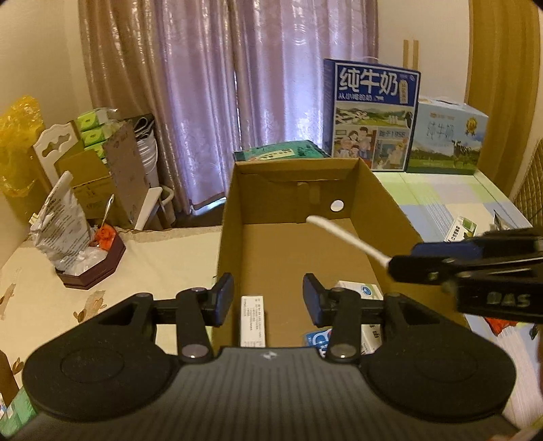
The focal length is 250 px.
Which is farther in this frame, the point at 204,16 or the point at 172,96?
the point at 172,96

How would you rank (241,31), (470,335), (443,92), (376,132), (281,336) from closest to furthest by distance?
(470,335)
(281,336)
(376,132)
(443,92)
(241,31)

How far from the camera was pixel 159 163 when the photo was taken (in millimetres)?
1521

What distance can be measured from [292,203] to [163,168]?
1.364 metres

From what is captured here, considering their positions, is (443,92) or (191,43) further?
(191,43)

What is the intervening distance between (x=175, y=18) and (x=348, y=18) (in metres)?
1.010

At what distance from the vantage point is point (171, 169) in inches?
61.28

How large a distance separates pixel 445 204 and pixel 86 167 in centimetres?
120.5

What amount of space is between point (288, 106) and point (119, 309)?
1.542m

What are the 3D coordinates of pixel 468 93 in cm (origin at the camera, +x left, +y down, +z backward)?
(-64.7, -40.1, -56.3)

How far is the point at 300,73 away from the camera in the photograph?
132.0cm

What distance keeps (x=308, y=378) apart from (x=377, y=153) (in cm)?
62.9

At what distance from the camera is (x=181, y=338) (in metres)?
0.065

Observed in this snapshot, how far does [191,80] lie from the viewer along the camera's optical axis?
1323 mm

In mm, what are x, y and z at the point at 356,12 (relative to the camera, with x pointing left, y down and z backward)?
(-500, -1195, -1060)

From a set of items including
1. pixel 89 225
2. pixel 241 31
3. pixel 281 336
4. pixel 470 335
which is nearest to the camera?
pixel 470 335

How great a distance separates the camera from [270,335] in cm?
29.9

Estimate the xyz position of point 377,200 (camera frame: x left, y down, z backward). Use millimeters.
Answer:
(-155, -22, -345)

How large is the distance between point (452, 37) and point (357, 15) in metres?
0.774

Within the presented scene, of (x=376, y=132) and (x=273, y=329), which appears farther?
(x=376, y=132)

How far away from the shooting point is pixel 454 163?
0.587 metres

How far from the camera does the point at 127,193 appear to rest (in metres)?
0.992

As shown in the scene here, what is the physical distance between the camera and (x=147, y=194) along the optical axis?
4.118ft
